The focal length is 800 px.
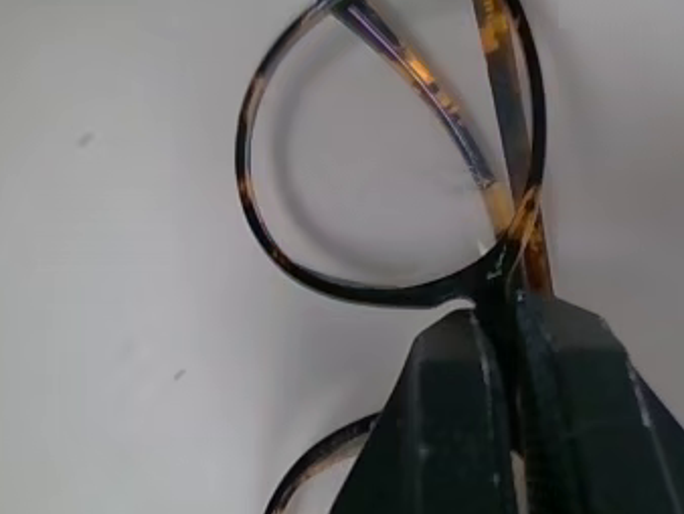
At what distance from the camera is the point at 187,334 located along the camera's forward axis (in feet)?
0.424

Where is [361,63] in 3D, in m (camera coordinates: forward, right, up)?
(0.136, 0.004, 0.033)

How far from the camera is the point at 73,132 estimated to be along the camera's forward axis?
0.139 metres

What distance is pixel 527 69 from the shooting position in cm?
12.6

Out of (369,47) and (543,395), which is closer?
(543,395)

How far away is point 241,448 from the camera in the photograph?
0.406 feet

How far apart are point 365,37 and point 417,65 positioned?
0.011 metres

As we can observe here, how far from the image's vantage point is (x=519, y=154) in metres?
0.124

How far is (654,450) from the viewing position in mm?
64

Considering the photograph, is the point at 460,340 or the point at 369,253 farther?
the point at 369,253

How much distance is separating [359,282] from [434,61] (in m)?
0.040

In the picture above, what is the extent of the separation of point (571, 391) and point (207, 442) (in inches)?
2.76

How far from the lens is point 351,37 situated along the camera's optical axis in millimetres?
138

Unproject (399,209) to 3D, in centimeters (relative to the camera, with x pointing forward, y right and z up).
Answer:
(12.9, 1.0, 0.8)

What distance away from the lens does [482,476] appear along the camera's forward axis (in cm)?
6.4

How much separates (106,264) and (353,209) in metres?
0.041

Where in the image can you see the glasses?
(387, 134)

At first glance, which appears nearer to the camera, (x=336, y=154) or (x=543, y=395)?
(x=543, y=395)
